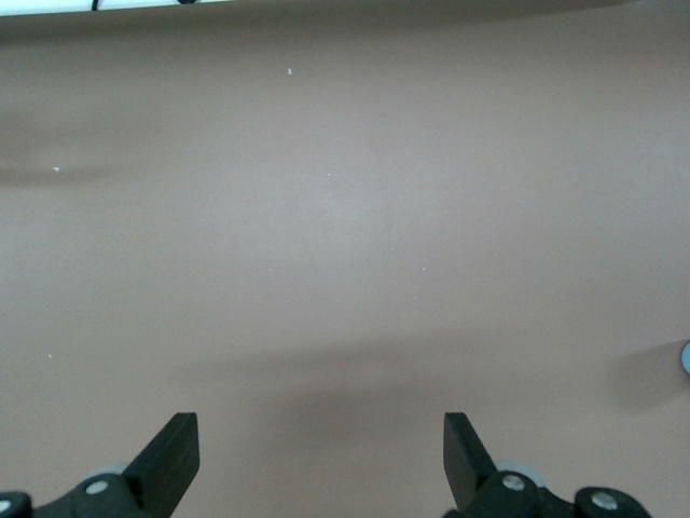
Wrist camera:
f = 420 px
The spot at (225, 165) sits 54.3 centimeters from the camera.
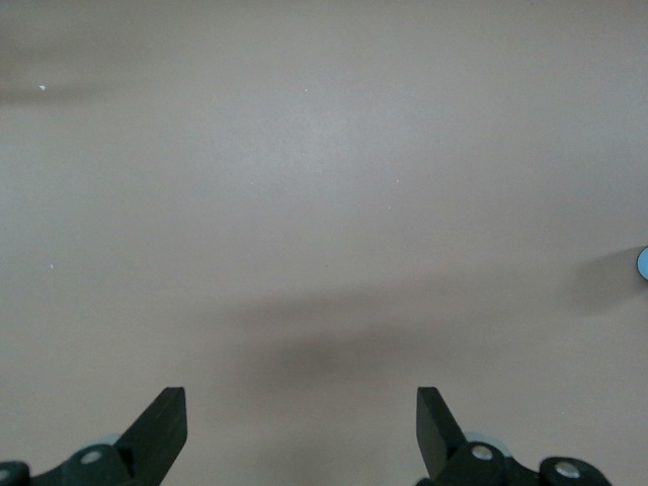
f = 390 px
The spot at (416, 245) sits 55.9 centimeters from the camera.
